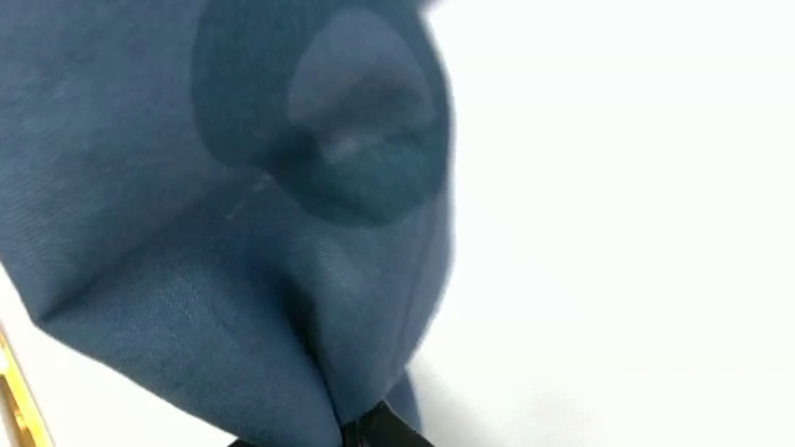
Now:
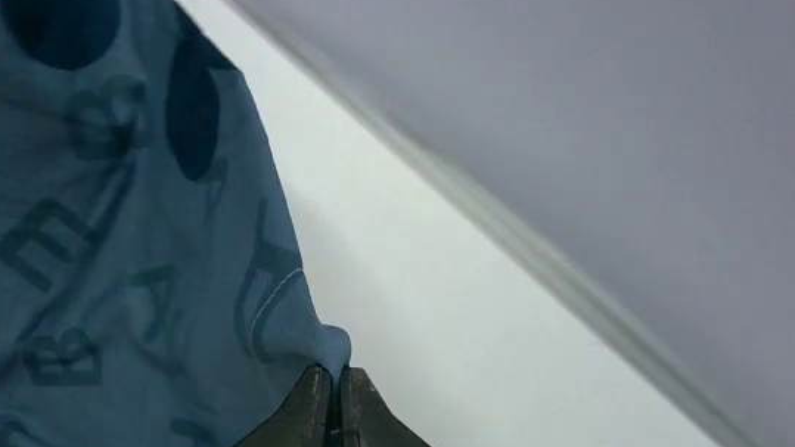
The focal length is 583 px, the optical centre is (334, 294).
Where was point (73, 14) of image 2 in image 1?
out of view
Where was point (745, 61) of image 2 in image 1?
out of view
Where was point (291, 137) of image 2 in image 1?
out of view
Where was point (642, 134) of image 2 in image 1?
out of view
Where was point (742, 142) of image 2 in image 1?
out of view
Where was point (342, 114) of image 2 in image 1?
out of view
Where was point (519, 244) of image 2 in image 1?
out of view
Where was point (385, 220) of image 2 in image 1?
out of view
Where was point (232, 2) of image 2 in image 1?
out of view
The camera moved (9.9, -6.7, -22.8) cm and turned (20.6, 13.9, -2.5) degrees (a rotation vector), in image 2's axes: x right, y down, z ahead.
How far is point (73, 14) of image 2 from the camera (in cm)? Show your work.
In image 1: out of view, so can't triangulate
Depth ≈ 29.8 cm
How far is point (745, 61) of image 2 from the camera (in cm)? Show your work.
In image 1: out of view, so can't triangulate
Depth ≈ 38.1 cm
